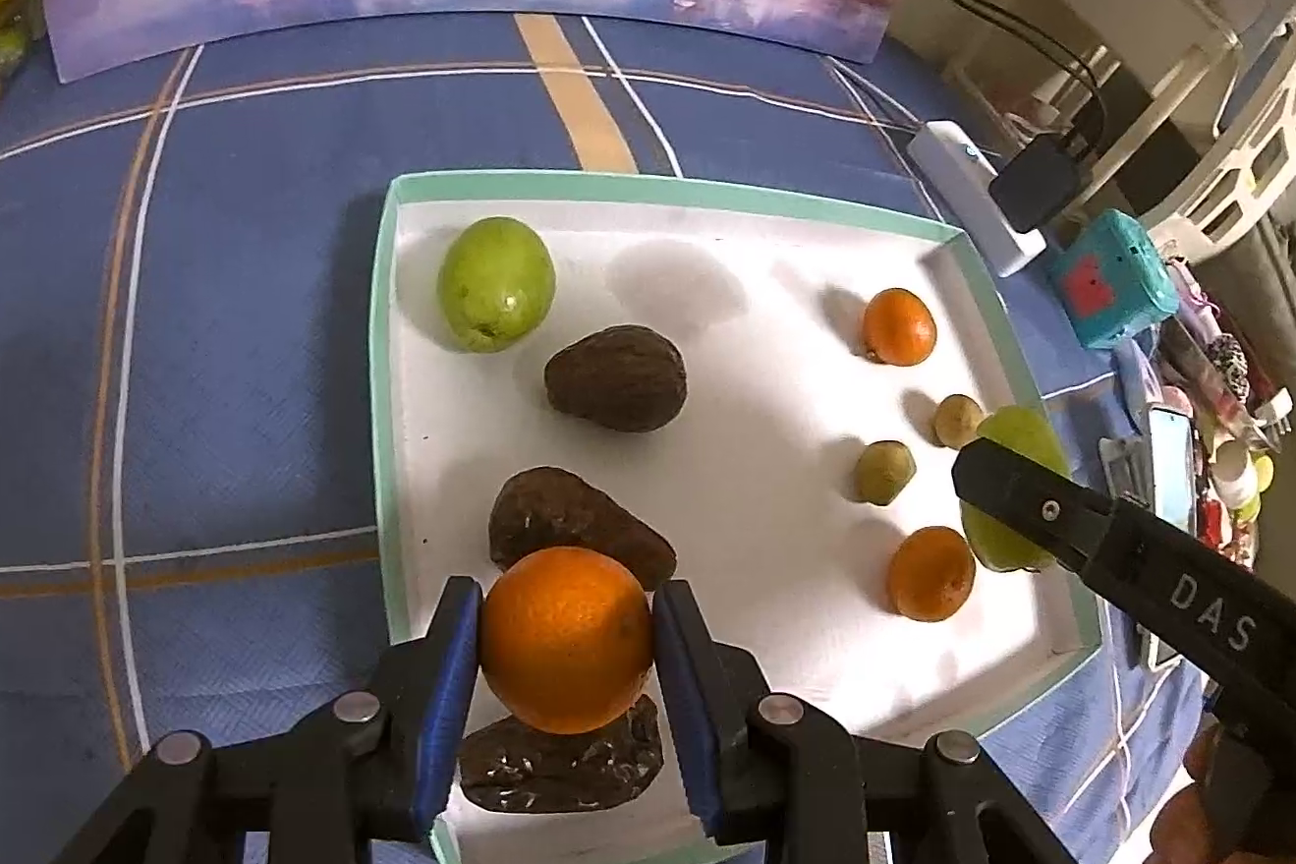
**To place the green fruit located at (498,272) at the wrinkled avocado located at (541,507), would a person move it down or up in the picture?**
down

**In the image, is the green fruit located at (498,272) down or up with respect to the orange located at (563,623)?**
up

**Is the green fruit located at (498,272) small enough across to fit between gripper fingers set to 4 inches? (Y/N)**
Y

